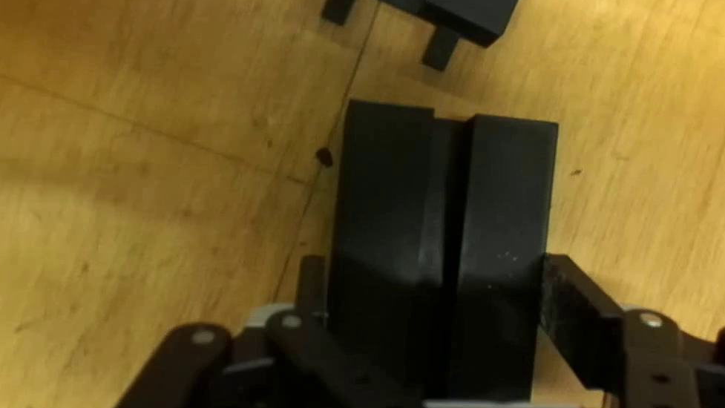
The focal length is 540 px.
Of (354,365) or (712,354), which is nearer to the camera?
(354,365)

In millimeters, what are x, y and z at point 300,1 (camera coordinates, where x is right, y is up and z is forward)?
(-20, 65, 174)

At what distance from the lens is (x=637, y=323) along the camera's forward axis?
0.402ft

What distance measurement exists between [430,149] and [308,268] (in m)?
0.050

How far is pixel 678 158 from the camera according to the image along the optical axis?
184 millimetres

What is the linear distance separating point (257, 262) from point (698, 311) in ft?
0.477

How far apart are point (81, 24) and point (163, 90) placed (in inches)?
1.30

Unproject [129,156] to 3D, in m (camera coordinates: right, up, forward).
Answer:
(-0.074, 0.015, 0.170)

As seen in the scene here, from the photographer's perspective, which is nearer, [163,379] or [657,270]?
[163,379]

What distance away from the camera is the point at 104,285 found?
0.555 ft

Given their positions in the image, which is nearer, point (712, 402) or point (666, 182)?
point (712, 402)

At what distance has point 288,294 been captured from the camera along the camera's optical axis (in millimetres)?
174

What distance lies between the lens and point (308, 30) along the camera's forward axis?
0.571 feet

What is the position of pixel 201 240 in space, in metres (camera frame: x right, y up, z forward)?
(-0.052, -0.012, 0.171)

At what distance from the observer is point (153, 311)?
6.71 inches

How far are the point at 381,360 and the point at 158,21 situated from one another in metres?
0.127

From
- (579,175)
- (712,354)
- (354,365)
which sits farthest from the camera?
(579,175)

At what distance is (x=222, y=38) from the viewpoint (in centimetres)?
17.2

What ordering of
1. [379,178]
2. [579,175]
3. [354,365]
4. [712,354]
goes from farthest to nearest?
[579,175], [379,178], [712,354], [354,365]

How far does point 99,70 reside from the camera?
16.9cm

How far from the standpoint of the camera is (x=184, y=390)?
3.75 inches

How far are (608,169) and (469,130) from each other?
0.172ft

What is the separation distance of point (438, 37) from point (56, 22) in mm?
121
